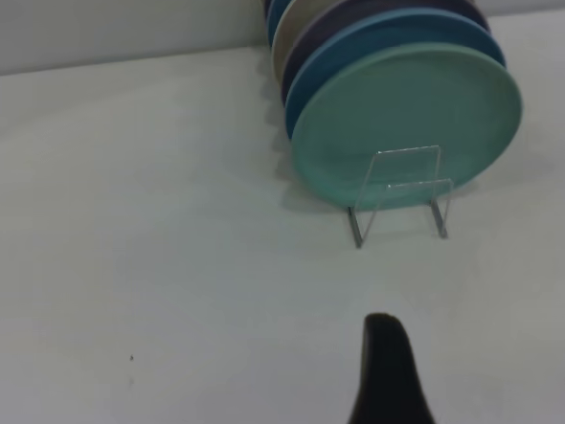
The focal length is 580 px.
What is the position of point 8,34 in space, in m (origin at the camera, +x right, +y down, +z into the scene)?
(-0.312, -0.202, 0.679)

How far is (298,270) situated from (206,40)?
31.7 cm

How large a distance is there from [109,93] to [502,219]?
440 mm

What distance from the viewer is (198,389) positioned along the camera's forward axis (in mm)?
509

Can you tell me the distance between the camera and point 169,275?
1.831 ft

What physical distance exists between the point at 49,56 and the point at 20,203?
20.4 cm

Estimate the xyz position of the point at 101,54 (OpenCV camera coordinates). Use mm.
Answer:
(-215, -188, 705)

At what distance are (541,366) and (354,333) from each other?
16.1cm

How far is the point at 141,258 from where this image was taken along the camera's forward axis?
56.6 cm

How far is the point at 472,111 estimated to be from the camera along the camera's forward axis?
1.592 ft

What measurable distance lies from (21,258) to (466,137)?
0.43 m

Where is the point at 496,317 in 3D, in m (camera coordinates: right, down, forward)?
(0.192, 0.095, 0.528)

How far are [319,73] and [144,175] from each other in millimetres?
239

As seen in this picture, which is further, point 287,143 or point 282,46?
point 287,143

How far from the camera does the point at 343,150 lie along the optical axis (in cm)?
51.3

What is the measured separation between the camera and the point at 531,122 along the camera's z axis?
0.62 m

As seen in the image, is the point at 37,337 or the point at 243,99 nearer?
the point at 37,337

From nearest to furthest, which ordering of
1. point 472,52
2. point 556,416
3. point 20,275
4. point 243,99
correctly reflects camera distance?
point 472,52
point 556,416
point 20,275
point 243,99

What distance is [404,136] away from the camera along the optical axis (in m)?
0.51

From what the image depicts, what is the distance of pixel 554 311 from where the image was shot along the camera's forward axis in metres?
0.53

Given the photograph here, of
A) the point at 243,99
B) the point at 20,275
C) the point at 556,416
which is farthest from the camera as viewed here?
the point at 243,99

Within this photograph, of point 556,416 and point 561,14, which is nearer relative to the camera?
point 556,416

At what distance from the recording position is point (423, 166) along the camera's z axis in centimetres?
53.9
